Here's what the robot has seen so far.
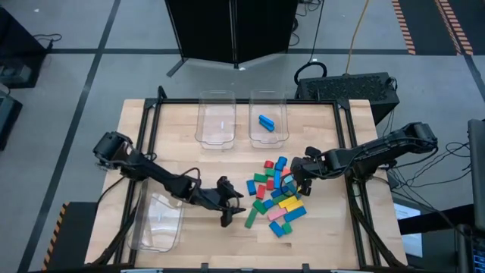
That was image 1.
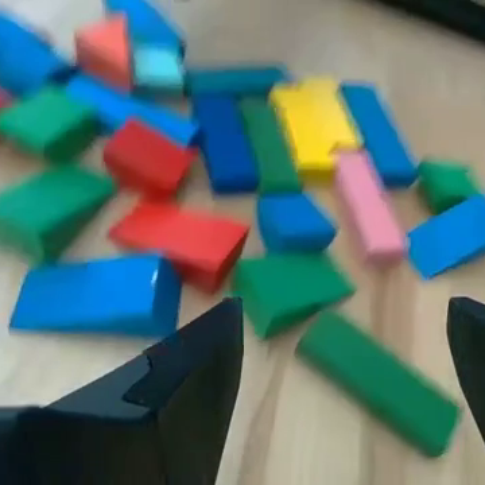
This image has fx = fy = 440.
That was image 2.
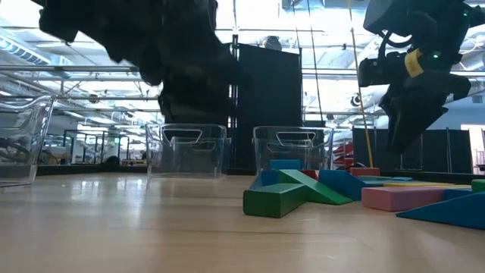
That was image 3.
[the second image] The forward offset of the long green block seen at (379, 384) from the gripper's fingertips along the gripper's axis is 56 millimetres.
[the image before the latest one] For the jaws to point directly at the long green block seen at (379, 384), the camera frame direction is down.
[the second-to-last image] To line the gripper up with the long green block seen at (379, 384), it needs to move 22 millimetres right.
